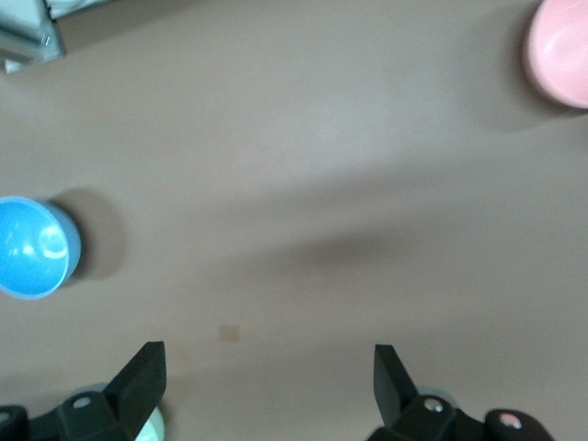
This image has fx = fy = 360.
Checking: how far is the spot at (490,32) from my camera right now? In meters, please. 0.392 meters
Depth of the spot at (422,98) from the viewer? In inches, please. 16.3 inches
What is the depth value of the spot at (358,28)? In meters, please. 0.410 meters
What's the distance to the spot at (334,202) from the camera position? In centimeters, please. 45.0 centimeters
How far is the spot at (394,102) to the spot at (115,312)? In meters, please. 0.484 meters
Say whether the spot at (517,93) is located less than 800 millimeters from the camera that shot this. Yes
